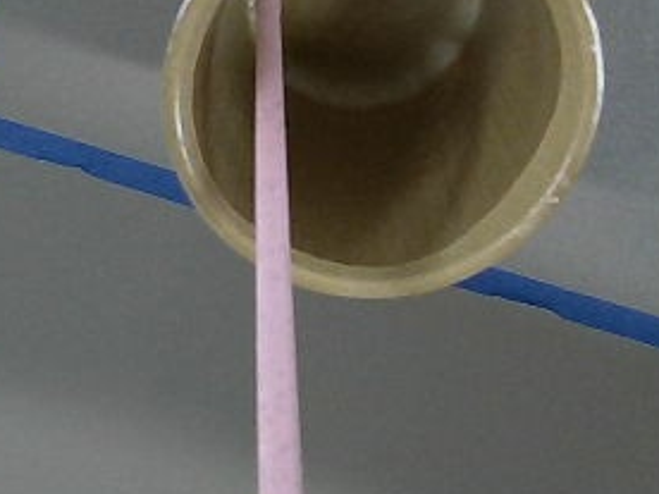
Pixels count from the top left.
Input: So how far away from us is the spot at pixel (364, 70) in this picture (m)? Just the number.
Output: 0.327
Input: How far into the scene is the spot at pixel (342, 383), counting from the camera (m)? Just the number.
Output: 0.374
Input: The spot at pixel (581, 366) closer than 0.19 m to the lens? Yes or no?
Output: no
Input: By how much does the camera's distance to the spot at pixel (607, 488) exceed its distance to the spot at pixel (249, 156) (m)? Just the number.
Output: 0.142
Input: Where along the depth axis is the spot at pixel (79, 91), counting from the camera (m)? Just the number.
Output: 0.338
Input: Tell me the distance from the viewpoint to the spot at pixel (330, 249). Measure in m. Just the number.
Output: 0.232
